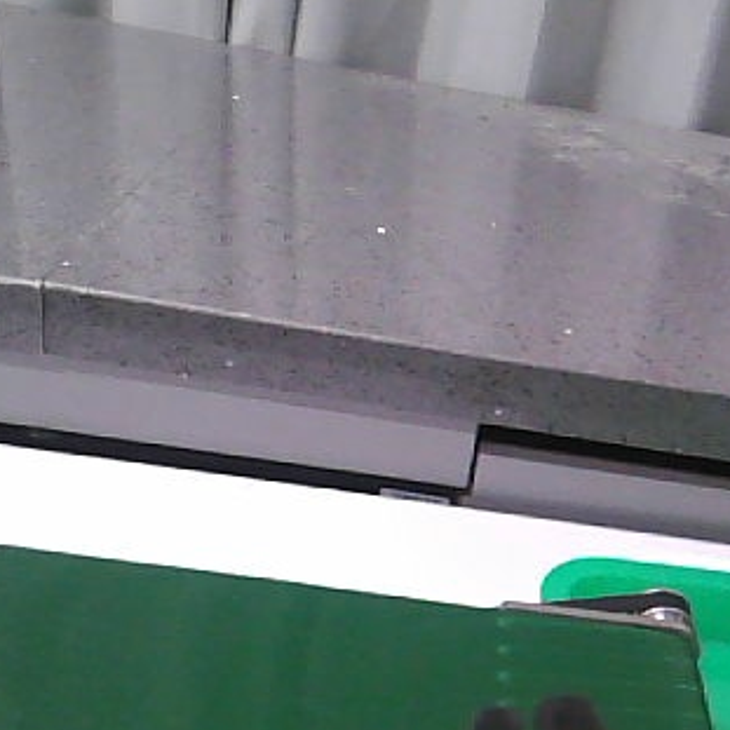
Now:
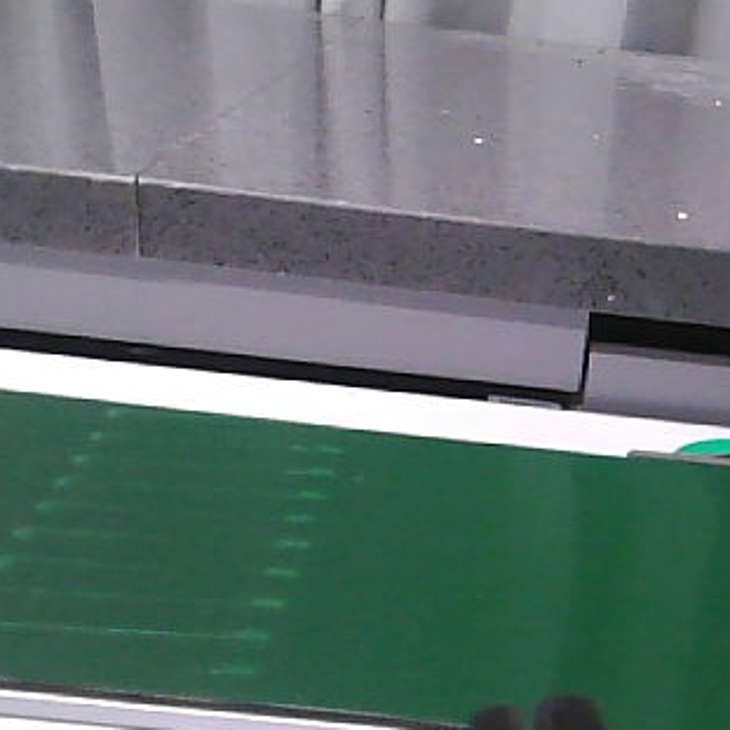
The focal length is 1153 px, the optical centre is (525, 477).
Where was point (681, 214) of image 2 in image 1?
[567, 330]
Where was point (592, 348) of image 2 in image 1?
[481, 449]
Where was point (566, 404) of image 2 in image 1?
[455, 499]
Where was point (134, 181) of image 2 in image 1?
[40, 285]
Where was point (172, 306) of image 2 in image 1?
[73, 397]
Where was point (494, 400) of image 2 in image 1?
[385, 494]
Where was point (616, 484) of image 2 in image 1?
[488, 641]
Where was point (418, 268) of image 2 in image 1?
[317, 376]
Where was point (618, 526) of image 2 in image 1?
[487, 690]
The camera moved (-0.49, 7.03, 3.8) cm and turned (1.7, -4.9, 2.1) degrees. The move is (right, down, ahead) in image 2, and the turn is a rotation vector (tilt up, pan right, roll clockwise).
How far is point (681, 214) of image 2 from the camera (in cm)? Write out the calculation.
Match in image 1: (567, 330)
Lens distortion: small
Corrected for the turn = (567, 330) rotated by (-1.7, 4.9, -2.1) degrees = (661, 361)
Parallax in y = 361 - 214 = 147 px
Pixels from centre = 361 - 477 = -116 px
Depth = (focal length * move down - pixels from centre * move ahead) / parallax = (1153 * 7.03 - (-116) * 3.8) / 147 = (8105.59 - (-440.8)) / 147 = 8546.39 / 147 = 58.1 cm
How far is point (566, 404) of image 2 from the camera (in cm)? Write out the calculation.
Match in image 1: (455, 499)
Lens distortion: small
Corrected for the turn = (455, 499) rotated by (-1.7, 4.9, -2.1) degrees = (555, 534)
Parallax in y = 534 - 404 = 130 px
Pixels from centre = 534 - 477 = 57 px
Depth = (focal length * move down - pixels from centre * move ahead) / parallax = (1153 * 7.03 - 57 * 3.8) / 130 = (8105.59 - 216.6) / 130 = 7888.99 / 130 = 60.7 cm
